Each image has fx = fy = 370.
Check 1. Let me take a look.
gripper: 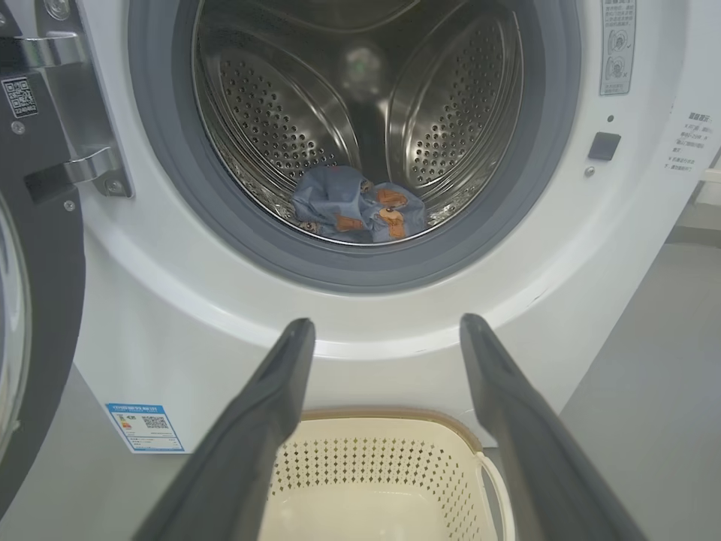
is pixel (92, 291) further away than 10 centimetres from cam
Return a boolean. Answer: True
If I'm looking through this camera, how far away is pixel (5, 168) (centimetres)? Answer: 20.6 centimetres
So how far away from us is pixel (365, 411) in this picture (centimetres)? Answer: 41.9 centimetres
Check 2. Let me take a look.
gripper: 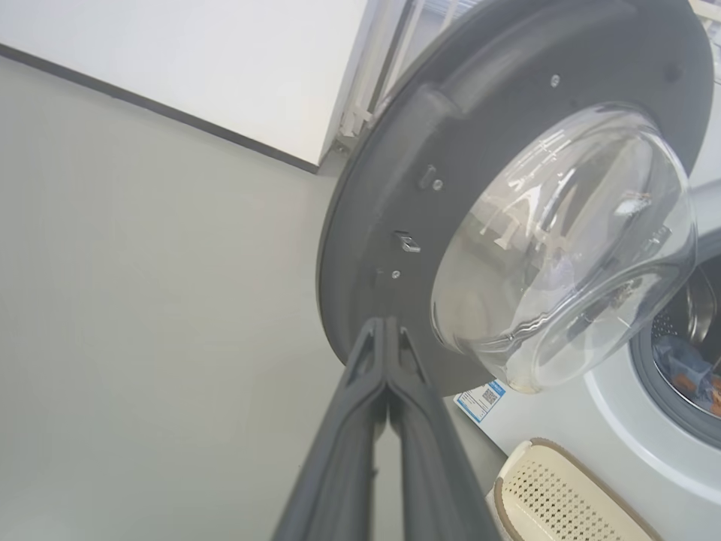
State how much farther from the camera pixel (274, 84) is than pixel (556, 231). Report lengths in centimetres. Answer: 104.9 centimetres
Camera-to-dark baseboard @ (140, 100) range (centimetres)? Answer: 134.3 centimetres
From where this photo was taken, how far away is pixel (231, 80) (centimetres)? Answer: 128.9 centimetres
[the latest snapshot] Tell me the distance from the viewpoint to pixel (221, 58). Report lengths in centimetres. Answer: 125.5 centimetres
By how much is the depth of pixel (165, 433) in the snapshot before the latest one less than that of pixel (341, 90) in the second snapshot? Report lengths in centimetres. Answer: 85.1 centimetres
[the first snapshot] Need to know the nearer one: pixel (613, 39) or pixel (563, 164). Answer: Pixel (613, 39)
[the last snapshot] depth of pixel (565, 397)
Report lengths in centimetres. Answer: 57.0 centimetres
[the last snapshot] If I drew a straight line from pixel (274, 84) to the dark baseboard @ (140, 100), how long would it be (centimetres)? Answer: 48.1 centimetres
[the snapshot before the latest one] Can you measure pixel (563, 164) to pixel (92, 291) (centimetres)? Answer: 40.6 centimetres
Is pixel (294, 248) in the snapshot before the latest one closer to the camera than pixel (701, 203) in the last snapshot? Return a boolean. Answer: True
